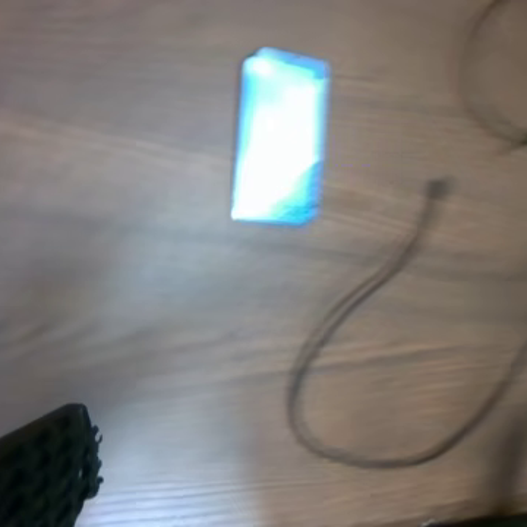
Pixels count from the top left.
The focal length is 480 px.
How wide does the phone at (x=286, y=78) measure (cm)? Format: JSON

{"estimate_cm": 8.7}

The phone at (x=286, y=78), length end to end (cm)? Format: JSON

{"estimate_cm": 17.1}

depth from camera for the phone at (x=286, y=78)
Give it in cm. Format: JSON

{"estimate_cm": 46.2}

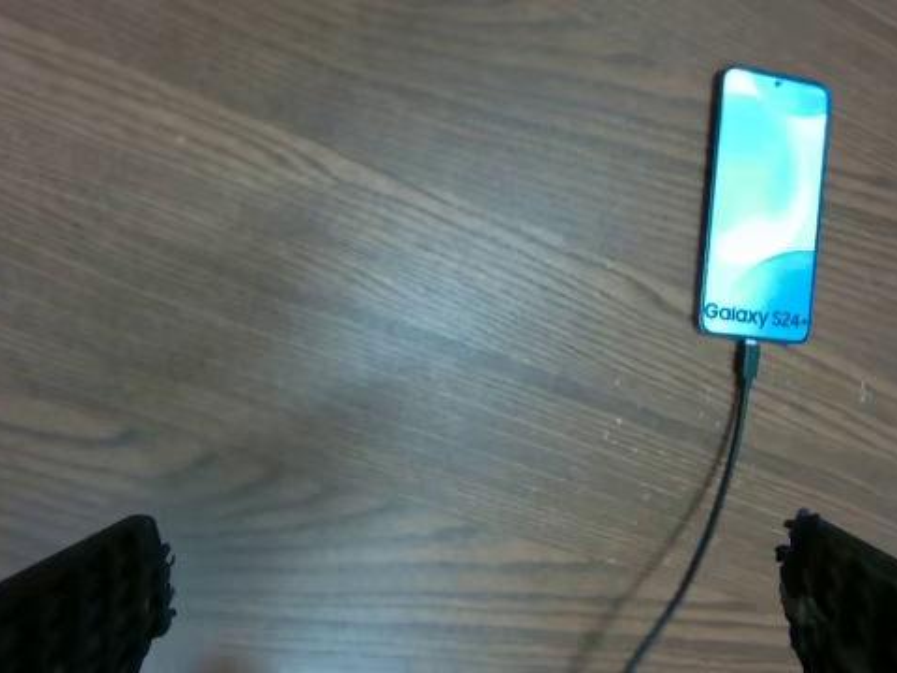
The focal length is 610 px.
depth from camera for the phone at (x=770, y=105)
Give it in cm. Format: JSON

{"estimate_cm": 35.6}

